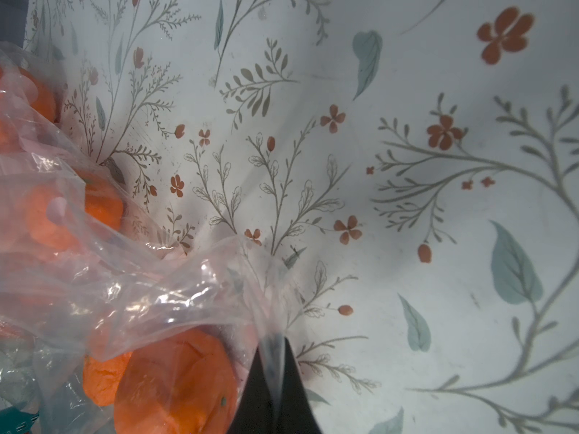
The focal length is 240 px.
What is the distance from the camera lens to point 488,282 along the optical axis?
10.8 cm

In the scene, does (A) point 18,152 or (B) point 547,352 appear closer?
(B) point 547,352

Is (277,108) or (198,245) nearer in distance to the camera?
(277,108)

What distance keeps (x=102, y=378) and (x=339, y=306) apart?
0.166 m

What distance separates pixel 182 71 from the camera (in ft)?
0.569

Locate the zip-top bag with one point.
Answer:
(135, 289)

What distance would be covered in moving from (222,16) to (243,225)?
12.8 centimetres

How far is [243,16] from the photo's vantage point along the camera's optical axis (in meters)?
0.146

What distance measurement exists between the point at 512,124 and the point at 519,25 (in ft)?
0.109

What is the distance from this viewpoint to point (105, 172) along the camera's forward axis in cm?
23.3

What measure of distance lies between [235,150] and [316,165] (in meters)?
0.058

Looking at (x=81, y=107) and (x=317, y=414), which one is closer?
(x=317, y=414)

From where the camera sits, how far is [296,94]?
137mm

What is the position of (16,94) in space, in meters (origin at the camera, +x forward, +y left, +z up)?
(0.214, 0.259, 0.108)

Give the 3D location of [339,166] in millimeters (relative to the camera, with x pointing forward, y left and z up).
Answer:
(131, -26, 25)

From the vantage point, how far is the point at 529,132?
9.7 centimetres

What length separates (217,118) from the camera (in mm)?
164

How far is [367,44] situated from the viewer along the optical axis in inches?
4.64
